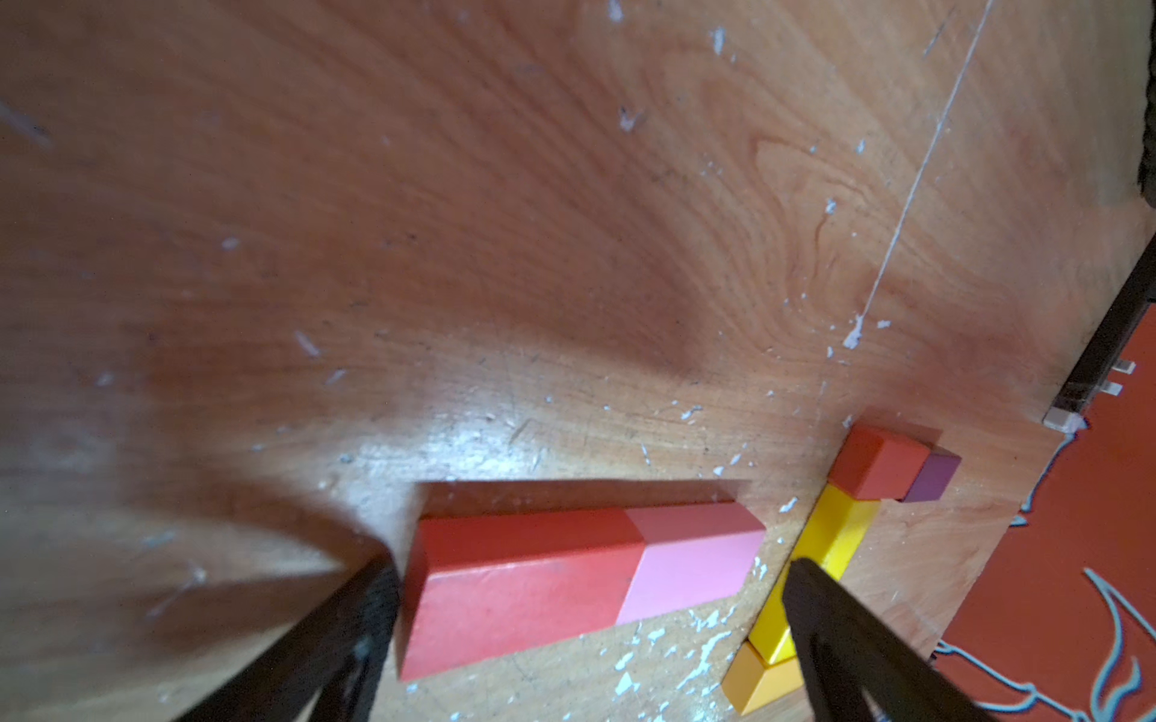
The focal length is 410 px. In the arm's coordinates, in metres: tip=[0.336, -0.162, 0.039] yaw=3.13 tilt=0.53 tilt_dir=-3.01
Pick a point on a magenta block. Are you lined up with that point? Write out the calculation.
Magenta block: at (704, 539)
Spot straight below the gripper: (571, 557)
Error right in the picture ≈ 0.047 m
Error up in the picture ≈ -0.018 m (measured in the arm's xy plane; from this camera angle, the point appears above the landing spot)
Picture right, in the arm's axes = (cos(yaw), sin(yaw)) = (cos(3.13), sin(3.13)) = (-1.000, 0.012)
Picture up, in the arm's axes = (-sin(yaw), cos(yaw)) = (-0.012, -1.000)
Move = error right · picture right + error up · picture up = 0.047 · (-1.000, 0.012) + (-0.018) · (-0.012, -1.000) = (-0.047, 0.019) m
Goal = tip + move = (0.336, -0.162) + (-0.047, 0.019) = (0.289, -0.143) m
Length of the move = √((-0.047)² + 0.019²) = 0.051 m
Lined up (within 0.02 m)? 0.051 ≥ 0.02, so no
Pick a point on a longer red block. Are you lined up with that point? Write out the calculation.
Longer red block: at (512, 582)
Spot straight below the gripper: (571, 557)
Error right in the picture ≈ -0.015 m
Error up in the picture ≈ 0.001 m
Picture right, in the arm's axes = (cos(yaw), sin(yaw)) = (cos(3.13), sin(3.13)) = (-1.000, 0.012)
Picture up, in the arm's axes = (-sin(yaw), cos(yaw)) = (-0.012, -1.000)
Move = error right · picture right + error up · picture up = -0.015 · (-1.000, 0.012) + 0.001 · (-0.012, -1.000) = (0.015, -0.001) m
Goal = tip + move = (0.336, -0.162) + (0.015, -0.001) = (0.351, -0.163) m
Length of the move = √(0.015² + (-0.001)²) = 0.015 m
Lined up (within 0.02 m)? 0.015 < 0.02, so yes
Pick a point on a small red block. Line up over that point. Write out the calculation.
Small red block: at (881, 459)
Spot straight below the gripper: (571, 557)
Error right in the picture ≈ 0.154 m
Error up in the picture ≈ -0.029 m (measured in the arm's xy plane; from this camera angle, the point appears above the landing spot)
Picture right, in the arm's axes = (cos(yaw), sin(yaw)) = (cos(3.13), sin(3.13)) = (-1.000, 0.012)
Picture up, in the arm's axes = (-sin(yaw), cos(yaw)) = (-0.012, -1.000)
Move = error right · picture right + error up · picture up = 0.154 · (-1.000, 0.012) + (-0.029) · (-0.012, -1.000) = (-0.154, 0.031) m
Goal = tip + move = (0.336, -0.162) + (-0.154, 0.031) = (0.182, -0.131) m
Length of the move = √((-0.154)² + 0.031²) = 0.157 m
Lined up to begin with (within 0.02 m)? 0.157 ≥ 0.02, so no
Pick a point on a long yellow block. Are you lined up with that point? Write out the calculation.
Long yellow block: at (832, 535)
Spot straight below the gripper: (571, 557)
Error right in the picture ≈ 0.136 m
Error up in the picture ≈ -0.063 m (measured in the arm's xy plane; from this camera angle, the point appears above the landing spot)
Picture right, in the arm's axes = (cos(yaw), sin(yaw)) = (cos(3.13), sin(3.13)) = (-1.000, 0.012)
Picture up, in the arm's axes = (-sin(yaw), cos(yaw)) = (-0.012, -1.000)
Move = error right · picture right + error up · picture up = 0.136 · (-1.000, 0.012) + (-0.063) · (-0.012, -1.000) = (-0.135, 0.065) m
Goal = tip + move = (0.336, -0.162) + (-0.135, 0.065) = (0.201, -0.097) m
Length of the move = √((-0.135)² + 0.065²) = 0.150 m
Lined up (within 0.02 m)? 0.150 ≥ 0.02, so no
